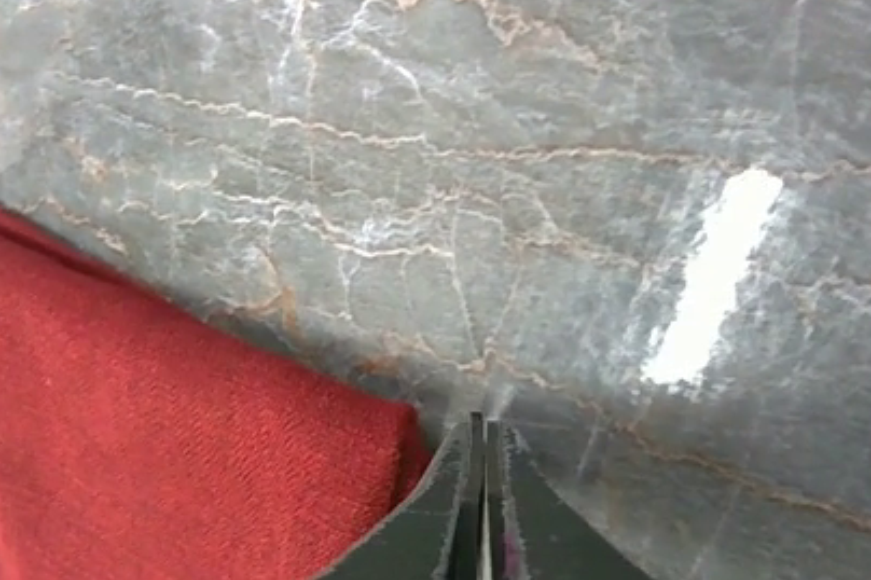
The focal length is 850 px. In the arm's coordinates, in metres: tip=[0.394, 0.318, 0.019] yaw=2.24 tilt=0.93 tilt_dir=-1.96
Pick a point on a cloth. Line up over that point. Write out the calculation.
Cloth: at (78, 438)
Where the gripper would land: (487, 445)
Gap right in the picture ≈ -0.128 m
Gap up in the picture ≈ -0.014 m
Picture right, in the arm's axes = (cos(yaw), sin(yaw)) = (cos(2.24), sin(2.24)) = (-0.620, 0.784)
Picture up, in the arm's axes = (-sin(yaw), cos(yaw)) = (-0.784, -0.620)
Move = gap right · picture right + gap up · picture up = -0.128 · (-0.620, 0.784) + (-0.014) · (-0.784, -0.620) = (0.090, -0.092) m
Target = tip + move = (0.394, 0.318) + (0.090, -0.092) = (0.484, 0.226) m
Length of the move = √(0.090² + (-0.092)²) = 0.129 m
Lined up before the move (within 0.02 m)? 0.129 ≥ 0.02, so no
